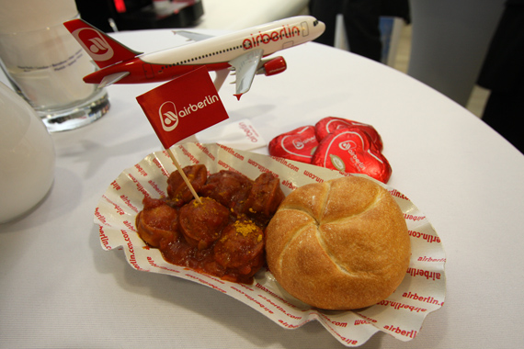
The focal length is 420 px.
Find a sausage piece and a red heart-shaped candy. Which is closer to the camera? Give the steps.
Sausage piece: pixel (202, 221), depth ≈ 25.0 cm
Red heart-shaped candy: pixel (352, 154), depth ≈ 31.0 cm
Depths: 25.0 < 31.0
Closer to the camera: sausage piece
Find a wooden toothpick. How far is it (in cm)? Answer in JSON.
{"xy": [184, 175], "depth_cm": 25.7}
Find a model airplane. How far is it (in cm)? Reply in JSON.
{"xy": [198, 52], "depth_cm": 29.9}
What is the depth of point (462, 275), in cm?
25.0
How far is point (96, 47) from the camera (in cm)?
28.6
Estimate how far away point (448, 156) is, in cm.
33.0
